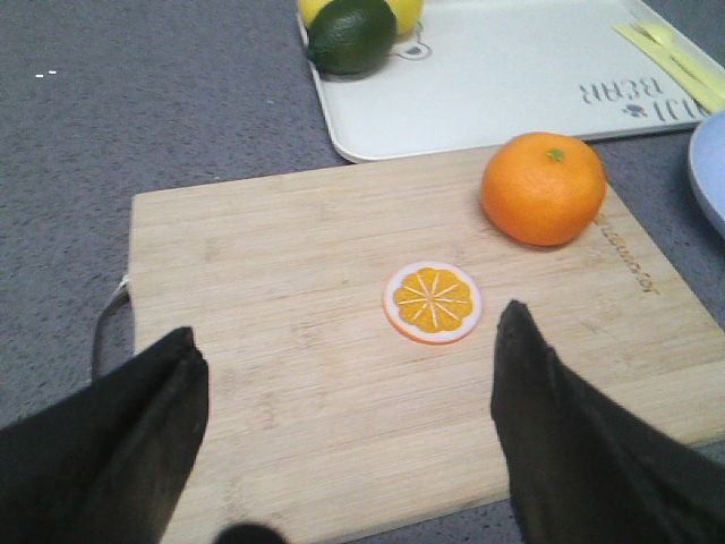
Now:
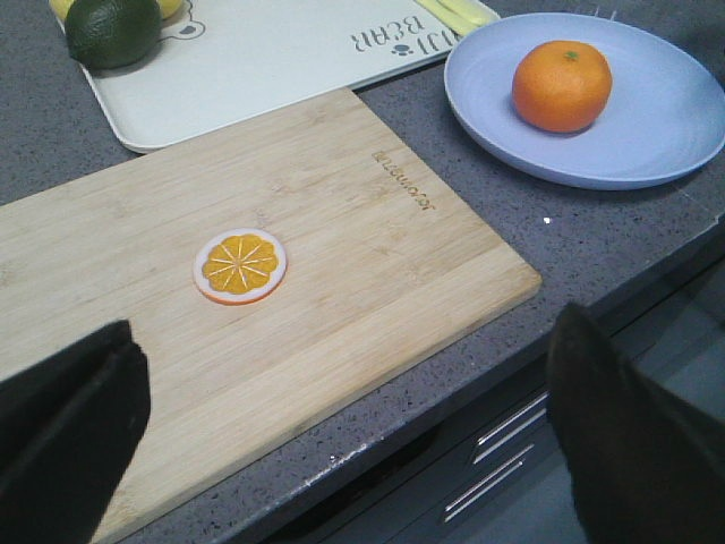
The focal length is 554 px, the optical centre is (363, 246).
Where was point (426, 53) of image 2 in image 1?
[662, 120]
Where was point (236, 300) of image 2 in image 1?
[422, 338]
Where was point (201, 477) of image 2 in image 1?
[359, 522]
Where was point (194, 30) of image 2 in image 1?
[419, 52]
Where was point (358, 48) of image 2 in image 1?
[586, 99]
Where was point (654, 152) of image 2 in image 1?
out of view
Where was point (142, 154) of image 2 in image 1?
[352, 163]
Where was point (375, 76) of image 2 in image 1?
[601, 133]
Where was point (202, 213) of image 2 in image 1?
[401, 236]
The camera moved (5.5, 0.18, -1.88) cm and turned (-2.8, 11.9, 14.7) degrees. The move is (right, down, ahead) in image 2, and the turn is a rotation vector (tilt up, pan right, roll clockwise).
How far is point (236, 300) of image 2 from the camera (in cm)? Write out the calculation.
In image 1: (422, 338)
Lens distortion: small
Corrected for the turn = (422, 338) rotated by (2.8, -11.9, -14.7) degrees = (326, 307)
Disparity in x = 326 - 236 = 90 px
Pixels from centre = 326 - 363 = -37 px
Depth = (focal length * move right - pixels from centre * move ahead) / disparity = (554 * 5.5 - (-37) * (-1.88)) / 90 = (3047 - 69.56) / 90 = 2977.44 / 90 = 33.1 cm
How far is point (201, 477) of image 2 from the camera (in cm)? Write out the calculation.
In image 1: (359, 522)
Lens distortion: small
Corrected for the turn = (359, 522) rotated by (2.8, -11.9, -14.7) degrees = (312, 498)
Disparity in x = 312 - 201 = 111 px
Pixels from centre = 312 - 363 = -51 px
Depth = (focal length * move right - pixels from centre * move ahead) / disparity = (554 * 5.5 - (-51) * (-1.88)) / 111 = (3047 - 95.88) / 111 = 2951.12 / 111 = 26.6 cm
